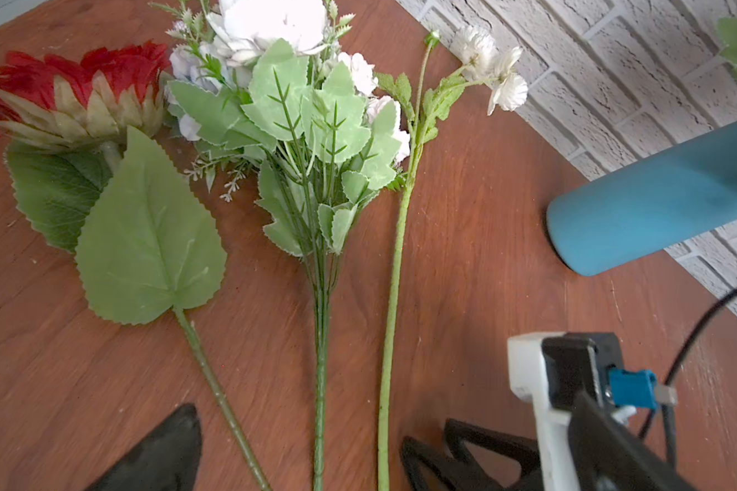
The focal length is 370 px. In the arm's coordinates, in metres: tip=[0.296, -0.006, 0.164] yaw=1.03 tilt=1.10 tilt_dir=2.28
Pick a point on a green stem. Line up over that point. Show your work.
Green stem: pixel (180, 315)
Where the gripper would land: (235, 439)
Offset right in the image: about -0.042 m
Offset up in the image: about 0.055 m
Image right, in the arm's axes = (cos(yaw), sin(yaw)) = (cos(1.03), sin(1.03)) = (0.515, 0.857)
Image up, in the arm's axes = (-sin(yaw), cos(yaw)) = (-0.857, 0.515)
Move = offset right * image right + offset up * image up = -0.042 * (0.515, 0.857) + 0.055 * (-0.857, 0.515) = (-0.069, -0.008) m
Target = tip + move = (0.296, -0.006) + (-0.069, -0.008) = (0.227, -0.014) m
Length of the move = sqrt((-0.069)^2 + (-0.008)^2) = 0.069 m
Lined up before the move (within 0.02 m)? 0.069 >= 0.02, so no
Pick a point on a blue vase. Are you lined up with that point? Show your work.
Blue vase: pixel (712, 179)
Where the gripper would land: (235, 439)
Offset right in the image: about 0.338 m
Offset up in the image: about 0.183 m
Image right, in the arm's axes = (cos(yaw), sin(yaw)) = (cos(1.03), sin(1.03)) = (0.515, 0.857)
Image up, in the arm's axes = (-sin(yaw), cos(yaw)) = (-0.857, 0.515)
Move = offset right * image right + offset up * image up = 0.338 * (0.515, 0.857) + 0.183 * (-0.857, 0.515) = (0.017, 0.384) m
Target = tip + move = (0.296, -0.006) + (0.017, 0.384) = (0.313, 0.378) m
Length of the move = sqrt(0.017^2 + 0.384^2) = 0.384 m
Lined up (within 0.02 m)? 0.384 >= 0.02, so no
